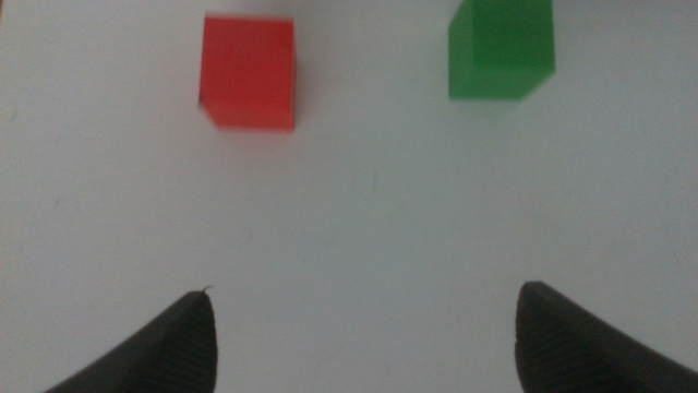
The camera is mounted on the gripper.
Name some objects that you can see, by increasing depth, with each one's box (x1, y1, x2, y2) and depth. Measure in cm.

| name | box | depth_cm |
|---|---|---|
| red cube | [200, 15, 296, 130] | 26.8 |
| green cube | [448, 0, 555, 99] | 27.5 |

